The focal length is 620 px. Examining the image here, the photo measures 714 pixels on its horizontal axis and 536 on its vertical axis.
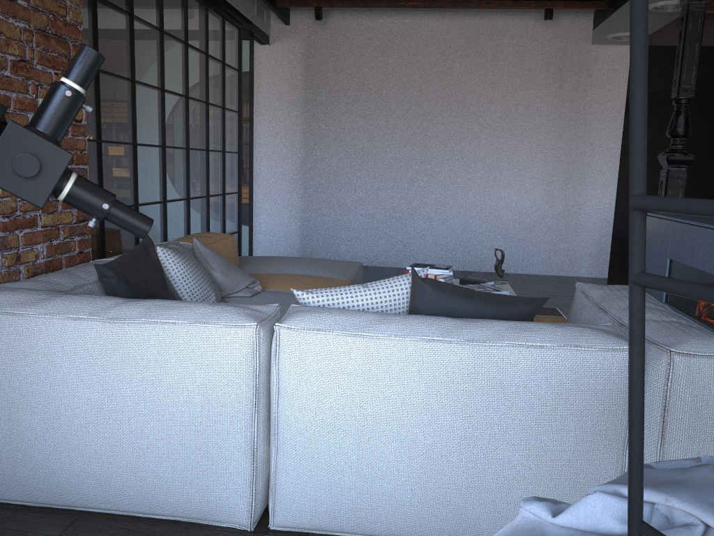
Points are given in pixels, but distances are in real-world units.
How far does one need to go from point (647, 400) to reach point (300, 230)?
218 inches

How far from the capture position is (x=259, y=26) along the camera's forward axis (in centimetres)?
626

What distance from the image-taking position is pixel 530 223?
6712mm

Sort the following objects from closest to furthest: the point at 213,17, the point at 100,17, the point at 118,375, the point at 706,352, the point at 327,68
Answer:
the point at 706,352, the point at 118,375, the point at 100,17, the point at 213,17, the point at 327,68

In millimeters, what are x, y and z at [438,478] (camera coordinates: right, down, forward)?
(230, 578, 1734)

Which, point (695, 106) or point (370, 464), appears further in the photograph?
point (695, 106)

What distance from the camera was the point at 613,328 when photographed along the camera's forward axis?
187cm

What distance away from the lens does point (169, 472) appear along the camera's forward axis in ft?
6.03

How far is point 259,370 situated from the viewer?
1.82 metres

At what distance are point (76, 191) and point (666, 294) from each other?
4.31 meters

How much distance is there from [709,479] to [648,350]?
1.16 m

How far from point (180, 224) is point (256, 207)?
8.11 ft

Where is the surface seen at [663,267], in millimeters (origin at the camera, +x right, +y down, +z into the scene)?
(2069, -29, 4175)

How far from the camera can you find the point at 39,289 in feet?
6.65

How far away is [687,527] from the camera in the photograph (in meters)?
0.59

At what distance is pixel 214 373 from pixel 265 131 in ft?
17.8

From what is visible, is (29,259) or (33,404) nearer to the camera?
(33,404)

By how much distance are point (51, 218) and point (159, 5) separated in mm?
2050

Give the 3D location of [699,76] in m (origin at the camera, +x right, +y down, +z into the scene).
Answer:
(4.50, -2.56, 8.11)

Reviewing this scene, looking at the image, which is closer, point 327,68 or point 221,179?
point 221,179

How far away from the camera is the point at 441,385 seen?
5.65 feet

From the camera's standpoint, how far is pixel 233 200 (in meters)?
5.82

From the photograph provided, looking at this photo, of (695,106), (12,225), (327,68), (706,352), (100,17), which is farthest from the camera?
(695,106)
